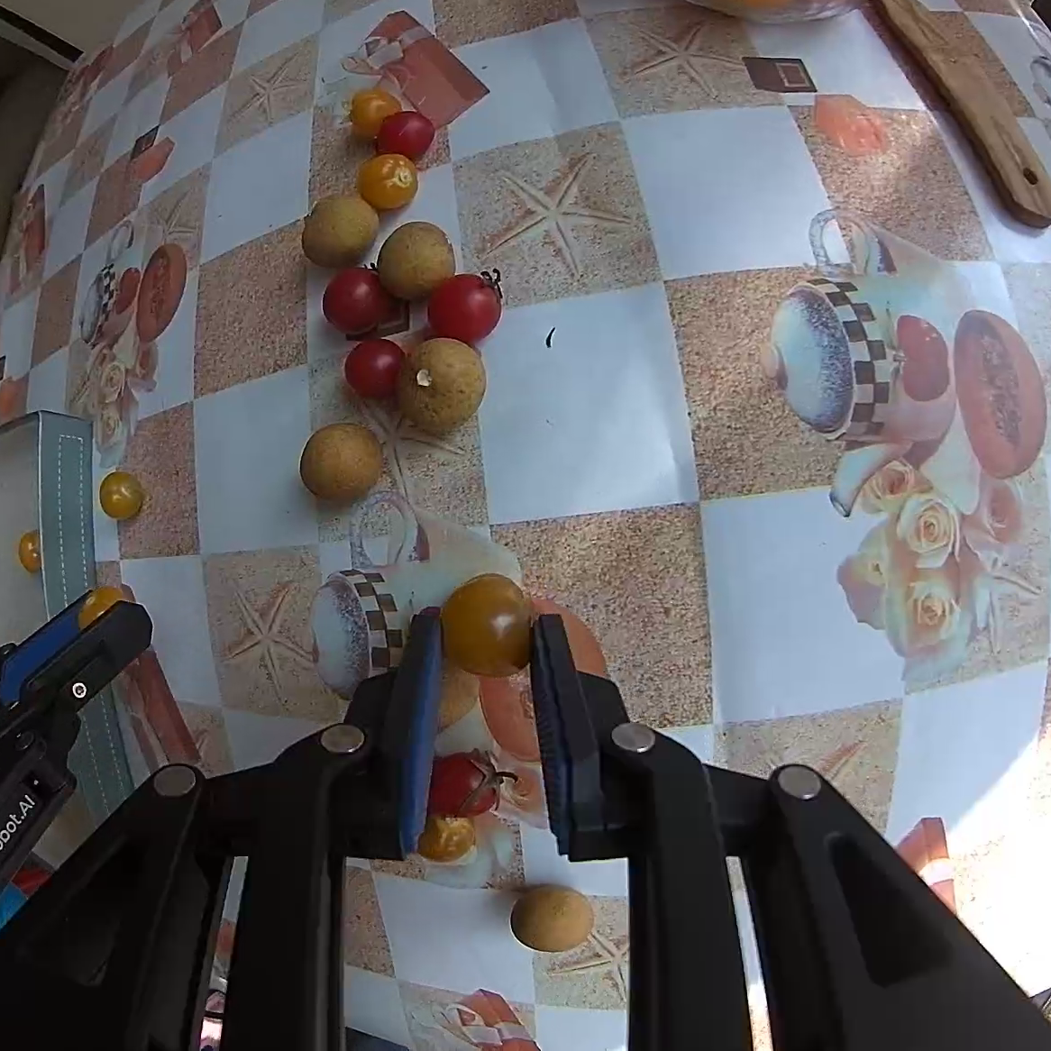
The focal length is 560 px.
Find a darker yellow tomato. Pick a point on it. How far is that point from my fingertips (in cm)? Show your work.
Where the fingertips would meet: pixel (488, 648), depth ≈ 12.9 cm
Darker yellow tomato: pixel (488, 624), depth ≈ 11.7 cm
Forward = object depth - fingertip depth = 11.7 - 12.9 = -1.2 cm
Right of the fingertips ≈ 0.0 cm
Down from the fingertips ≈ -0.9 cm
Distance = √(forward² + right² + down²) = √((-1.2)² + 0.0² + (-0.9)²) = 1.5 cm
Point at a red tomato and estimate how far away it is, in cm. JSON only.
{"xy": [462, 782], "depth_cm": 15.2}
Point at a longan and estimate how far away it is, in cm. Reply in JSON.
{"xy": [551, 918], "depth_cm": 13.8}
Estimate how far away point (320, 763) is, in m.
0.07
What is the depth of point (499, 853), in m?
0.16
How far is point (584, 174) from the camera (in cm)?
16.1
